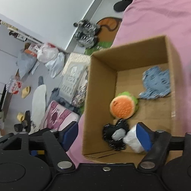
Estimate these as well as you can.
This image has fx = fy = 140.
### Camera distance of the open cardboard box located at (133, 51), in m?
Depth: 0.241 meters.

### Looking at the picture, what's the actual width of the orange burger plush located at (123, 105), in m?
Around 0.049 meters across.

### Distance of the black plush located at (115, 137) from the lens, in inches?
The black plush located at (115, 137) sits about 10.2 inches away.

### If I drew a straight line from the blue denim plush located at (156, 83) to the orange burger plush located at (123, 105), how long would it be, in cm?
About 7.6 centimeters, straight-line.

